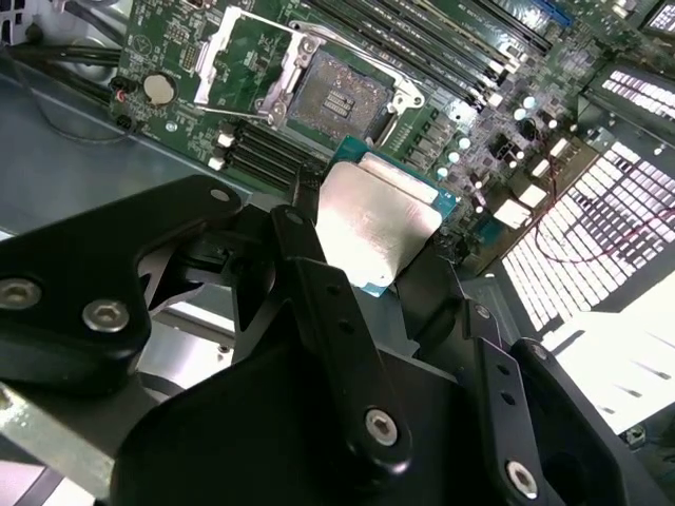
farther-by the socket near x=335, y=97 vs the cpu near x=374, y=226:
14.0 centimeters
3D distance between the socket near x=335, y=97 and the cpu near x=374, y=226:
17.1 centimeters
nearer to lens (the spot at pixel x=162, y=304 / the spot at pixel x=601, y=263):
the spot at pixel x=162, y=304
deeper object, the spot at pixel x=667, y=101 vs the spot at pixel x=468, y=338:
the spot at pixel x=667, y=101
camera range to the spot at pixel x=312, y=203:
12.5 centimeters
